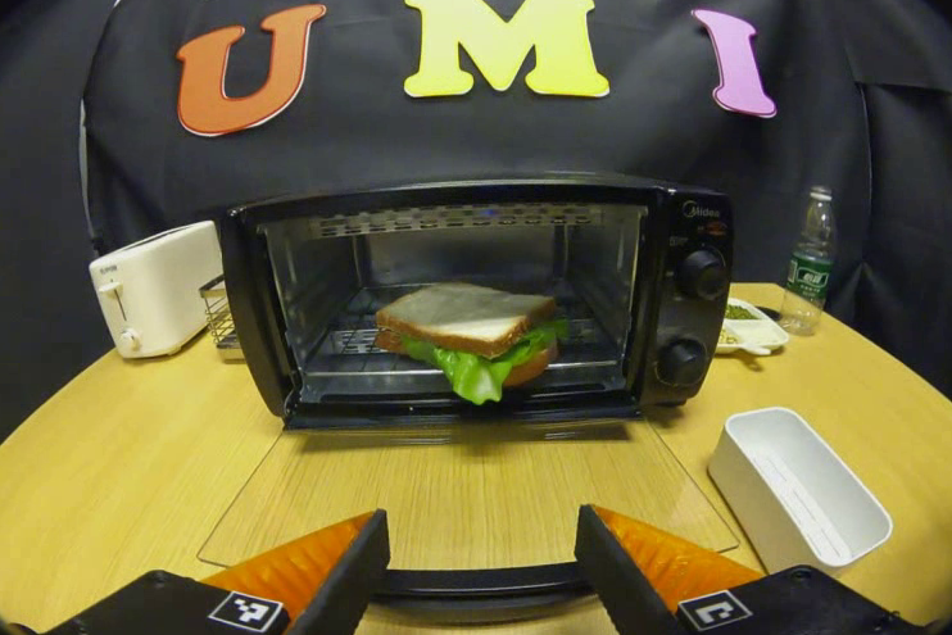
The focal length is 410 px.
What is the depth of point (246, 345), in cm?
25.5
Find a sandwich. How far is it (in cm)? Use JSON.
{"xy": [477, 330], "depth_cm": 25.3}
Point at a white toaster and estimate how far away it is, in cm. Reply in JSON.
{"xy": [153, 276], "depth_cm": 35.4}
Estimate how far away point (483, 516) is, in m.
0.226
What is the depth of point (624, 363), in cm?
28.7
